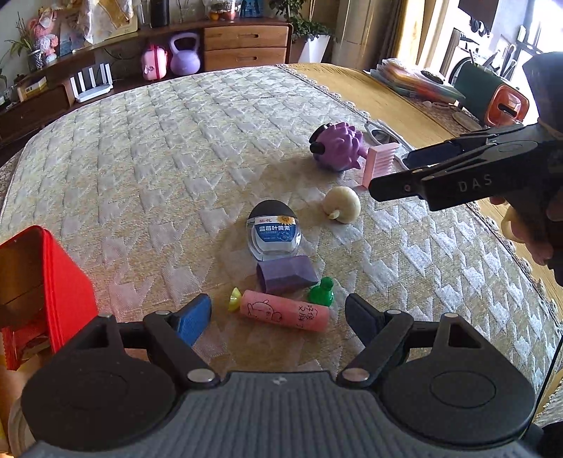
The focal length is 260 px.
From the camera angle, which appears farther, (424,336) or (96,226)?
(96,226)

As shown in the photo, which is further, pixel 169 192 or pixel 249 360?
pixel 169 192

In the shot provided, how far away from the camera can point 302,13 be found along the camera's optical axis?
4.087ft

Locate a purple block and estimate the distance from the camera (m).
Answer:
[286,273], 0.163 m

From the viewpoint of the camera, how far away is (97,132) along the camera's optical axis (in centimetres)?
28.1

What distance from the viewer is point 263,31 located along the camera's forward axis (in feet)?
3.88

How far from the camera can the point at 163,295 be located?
161mm

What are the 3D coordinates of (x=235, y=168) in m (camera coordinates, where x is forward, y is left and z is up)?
(0.246, 0.042, 0.064)

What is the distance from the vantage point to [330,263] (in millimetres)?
189

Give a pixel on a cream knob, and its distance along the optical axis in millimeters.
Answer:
(341, 204), 202 millimeters

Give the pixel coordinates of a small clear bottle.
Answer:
(274, 232)

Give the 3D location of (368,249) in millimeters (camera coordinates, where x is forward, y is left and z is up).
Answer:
(200, -71, -12)

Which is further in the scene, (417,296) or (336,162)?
(336,162)

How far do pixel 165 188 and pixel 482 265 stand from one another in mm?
313

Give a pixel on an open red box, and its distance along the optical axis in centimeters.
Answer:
(60, 282), 10.4 centimeters

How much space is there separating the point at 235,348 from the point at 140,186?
0.562ft

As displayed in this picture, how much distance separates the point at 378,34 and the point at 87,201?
1.87 meters

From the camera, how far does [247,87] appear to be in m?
0.38

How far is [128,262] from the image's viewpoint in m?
0.17

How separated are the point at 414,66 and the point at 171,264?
0.68 meters

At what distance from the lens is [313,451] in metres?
0.04

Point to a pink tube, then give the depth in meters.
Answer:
[285,313], 0.147 meters
